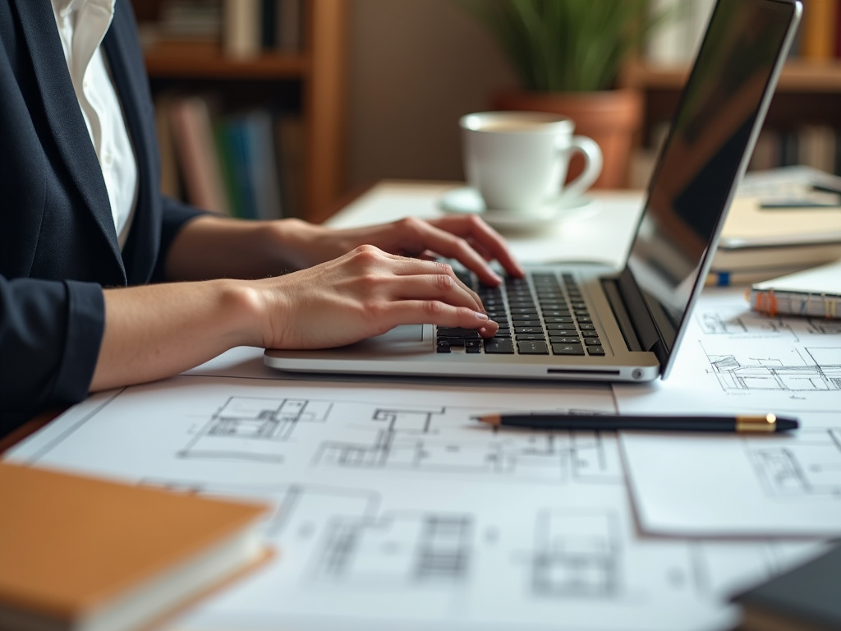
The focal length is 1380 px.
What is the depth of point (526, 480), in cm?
70.3
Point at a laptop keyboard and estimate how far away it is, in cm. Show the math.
Pixel: (528, 319)
Endpoints: (437, 327), (590, 317)
Size in pixels = sqrt((590 - 437)^2 + (327 - 317)^2) = 153 px
True size: about 9.3 cm
Depth = focal length * true size / size in pixels = 1380 * 9.3 / 153 = 83.9 cm
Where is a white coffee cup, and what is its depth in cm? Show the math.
Pixel: (525, 161)
Endpoints: (464, 149), (599, 172)
Size in pixels = sqrt((599 - 464)^2 + (172 - 149)^2) = 137 px
True size: about 11.0 cm
Depth = focal length * true size / size in pixels = 1380 * 11.0 / 137 = 110.8 cm
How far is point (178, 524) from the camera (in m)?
0.65
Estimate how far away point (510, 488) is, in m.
0.70
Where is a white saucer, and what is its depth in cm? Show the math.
Pixel: (512, 219)
Endpoints: (437, 203), (592, 204)
Size in pixels = sqrt((592 - 437)^2 + (204 - 203)^2) = 155 px
True size: about 12.7 cm
Depth = focal length * true size / size in pixels = 1380 * 12.7 / 155 = 113.1 cm
